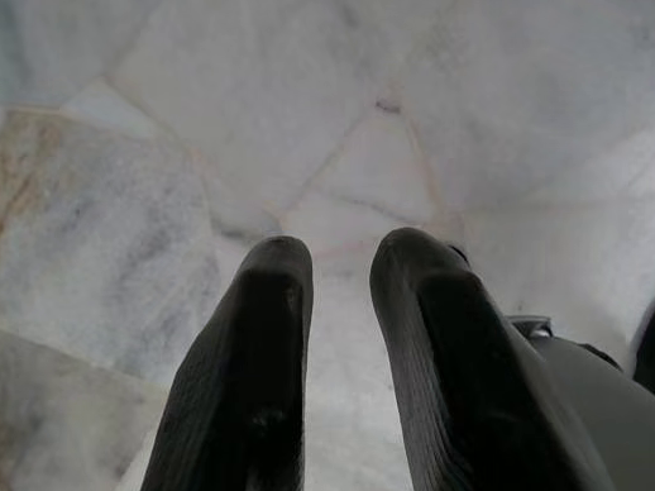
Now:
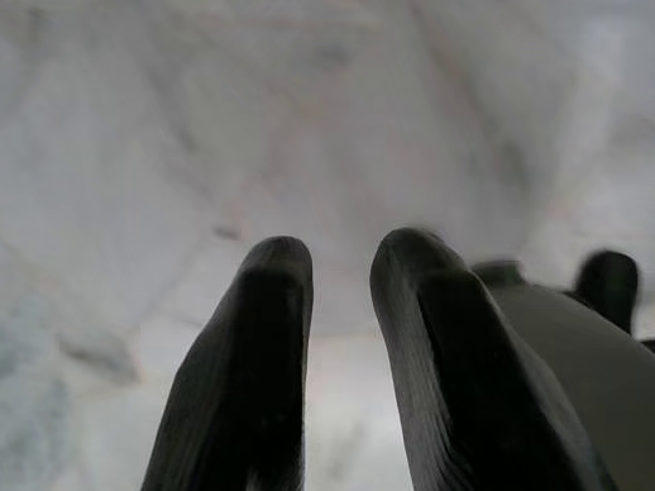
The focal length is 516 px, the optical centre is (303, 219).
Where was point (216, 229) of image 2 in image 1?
[377, 104]
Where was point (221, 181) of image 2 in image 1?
[385, 56]
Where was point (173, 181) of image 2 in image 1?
[335, 58]
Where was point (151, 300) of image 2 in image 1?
[310, 175]
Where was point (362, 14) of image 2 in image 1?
out of view
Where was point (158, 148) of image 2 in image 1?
[319, 28]
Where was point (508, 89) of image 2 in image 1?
out of view
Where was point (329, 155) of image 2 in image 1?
[494, 28]
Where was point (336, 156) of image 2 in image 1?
[502, 29]
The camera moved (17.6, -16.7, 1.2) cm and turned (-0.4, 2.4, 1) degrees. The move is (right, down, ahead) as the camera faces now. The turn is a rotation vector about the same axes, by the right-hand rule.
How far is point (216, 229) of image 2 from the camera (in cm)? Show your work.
Same point in image 1: (377, 104)
Lens distortion: small
Without the rotation = (377, 104) rotated by (0.4, -2.4, -1) degrees = (353, 100)
Shift in x = 353 - 216 = 137 px
Pixels from centre = 353 - 303 = 50 px
Depth = (focal length × move right - pixels from centre × move ahead) / shift = (516 × 17.6 - 50 × 1.2) / 137 = (9081.6 - 60) / 137 = 9021.6 / 137 = 65.9 cm
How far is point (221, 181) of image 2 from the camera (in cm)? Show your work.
Same point in image 1: (385, 56)
Lens distortion: small
Without the rotation = (385, 56) rotated by (0.4, -2.4, -1) degrees = (360, 52)
Shift in x = 360 - 221 = 139 px
Pixels from centre = 360 - 303 = 57 px
Depth = (focal length × move right - pixels from centre × move ahead) / shift = (516 × 17.6 - 57 × 1.2) / 139 = (9081.6 - 68.4) / 139 = 9013.2 / 139 = 64.8 cm
